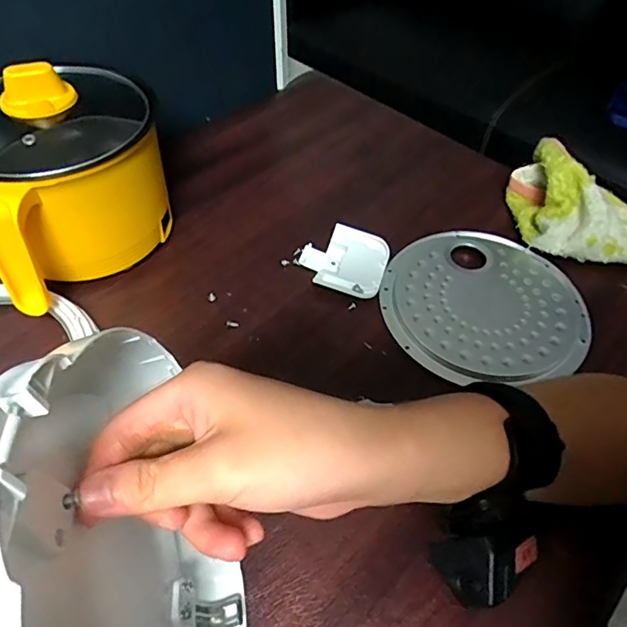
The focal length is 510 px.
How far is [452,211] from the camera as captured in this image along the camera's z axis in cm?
59.8

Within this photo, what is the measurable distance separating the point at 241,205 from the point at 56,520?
0.42m

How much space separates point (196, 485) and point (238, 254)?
1.120ft

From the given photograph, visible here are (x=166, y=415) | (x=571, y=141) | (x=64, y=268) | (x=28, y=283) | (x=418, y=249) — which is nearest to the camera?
(x=166, y=415)

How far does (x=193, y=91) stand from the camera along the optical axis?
2.111 ft

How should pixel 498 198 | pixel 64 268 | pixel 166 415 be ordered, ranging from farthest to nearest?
pixel 498 198
pixel 64 268
pixel 166 415

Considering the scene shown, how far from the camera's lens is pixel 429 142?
62.8 centimetres

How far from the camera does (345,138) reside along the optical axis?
63.9cm

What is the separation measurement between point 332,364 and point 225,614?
0.20 metres

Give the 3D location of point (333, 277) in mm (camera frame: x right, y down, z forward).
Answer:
(18, -33, 469)

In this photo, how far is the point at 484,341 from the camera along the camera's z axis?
43.1 centimetres

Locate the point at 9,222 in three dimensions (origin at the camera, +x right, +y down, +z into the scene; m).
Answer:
(-0.215, -0.064, 0.360)

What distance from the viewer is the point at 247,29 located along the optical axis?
2.097ft

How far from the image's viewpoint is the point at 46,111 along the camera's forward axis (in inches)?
15.53

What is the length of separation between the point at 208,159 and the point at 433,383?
1.217 ft

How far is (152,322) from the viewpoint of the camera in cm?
45.0

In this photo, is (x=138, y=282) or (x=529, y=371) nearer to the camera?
(x=529, y=371)

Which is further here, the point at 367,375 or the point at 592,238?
the point at 592,238

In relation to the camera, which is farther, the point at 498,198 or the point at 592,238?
the point at 498,198

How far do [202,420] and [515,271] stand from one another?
384mm

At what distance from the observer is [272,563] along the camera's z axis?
1.069ft

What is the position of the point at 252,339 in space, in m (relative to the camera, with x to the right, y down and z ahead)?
(-0.052, 0.022, 0.440)

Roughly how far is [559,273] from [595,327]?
62 mm
